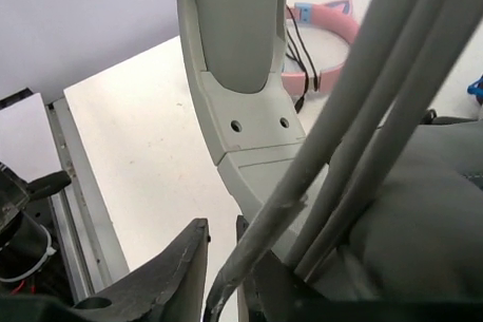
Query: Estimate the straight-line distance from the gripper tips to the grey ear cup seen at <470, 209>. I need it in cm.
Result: 8.6cm
